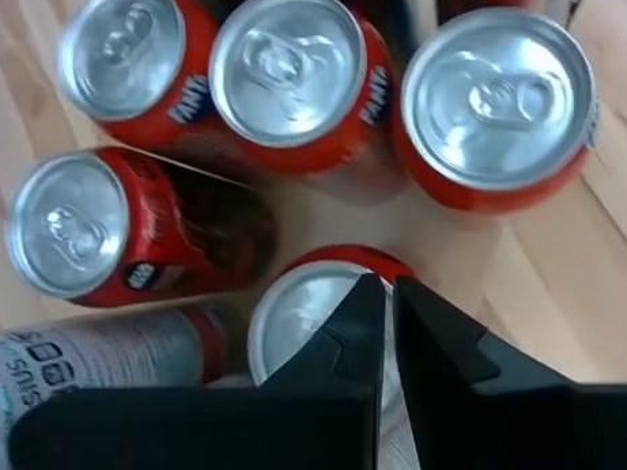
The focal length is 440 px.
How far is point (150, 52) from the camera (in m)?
0.159
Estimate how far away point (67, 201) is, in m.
0.161
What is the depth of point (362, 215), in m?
0.263
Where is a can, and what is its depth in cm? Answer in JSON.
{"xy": [133, 231], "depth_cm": 15.5}
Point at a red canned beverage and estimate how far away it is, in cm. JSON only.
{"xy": [299, 74], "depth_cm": 14.5}
